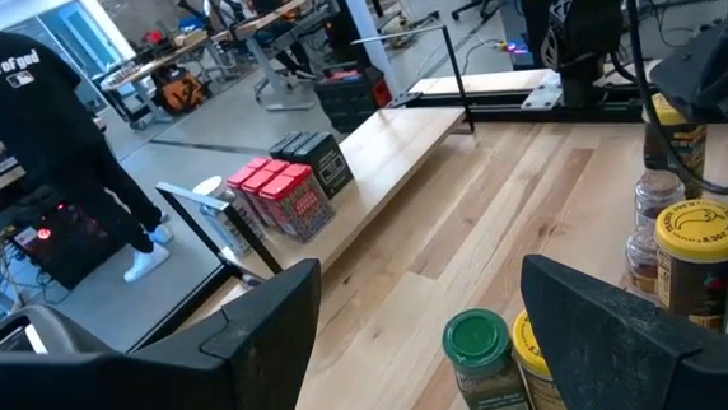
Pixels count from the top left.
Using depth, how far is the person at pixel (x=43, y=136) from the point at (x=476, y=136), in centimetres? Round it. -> I get 220 centimetres.
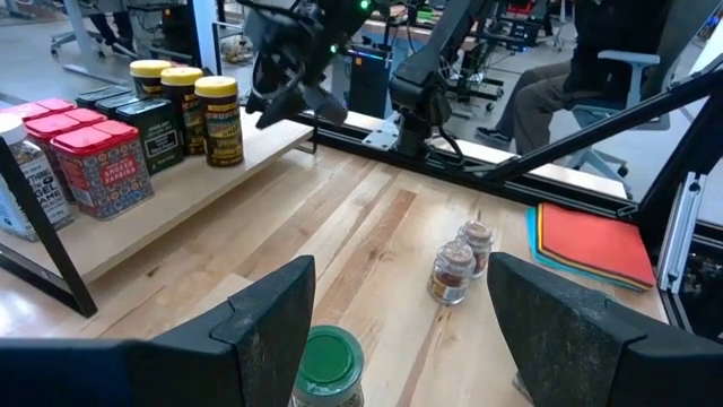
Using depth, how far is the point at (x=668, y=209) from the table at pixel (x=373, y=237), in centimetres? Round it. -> I get 40 centimetres.
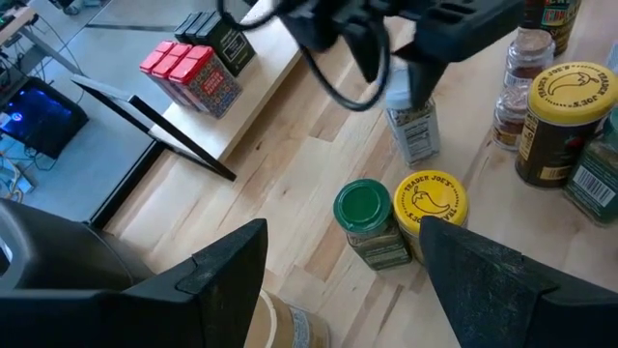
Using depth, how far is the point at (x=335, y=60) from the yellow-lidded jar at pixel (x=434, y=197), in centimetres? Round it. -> I get 36 centimetres.
